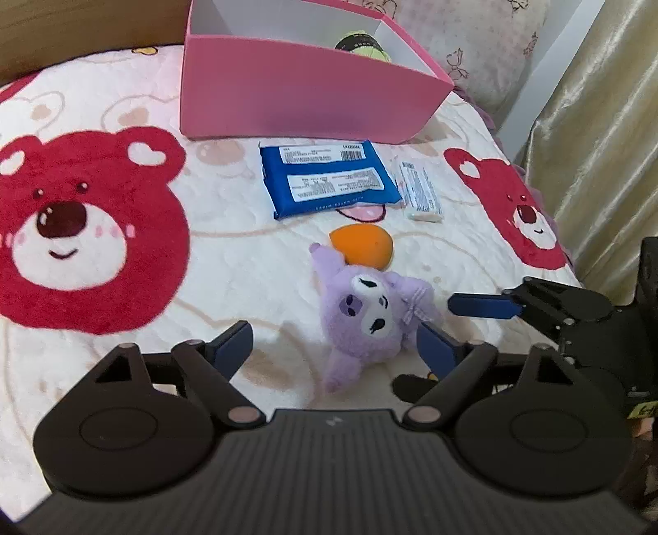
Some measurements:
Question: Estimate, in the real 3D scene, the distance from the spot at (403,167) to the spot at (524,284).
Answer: 18.5 cm

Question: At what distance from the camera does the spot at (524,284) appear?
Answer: 21.1 cm

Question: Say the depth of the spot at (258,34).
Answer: 35.3 cm

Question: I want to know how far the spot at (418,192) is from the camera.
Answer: 31.6 cm

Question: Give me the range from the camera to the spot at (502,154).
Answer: 47.8 cm

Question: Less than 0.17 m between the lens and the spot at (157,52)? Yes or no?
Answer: No

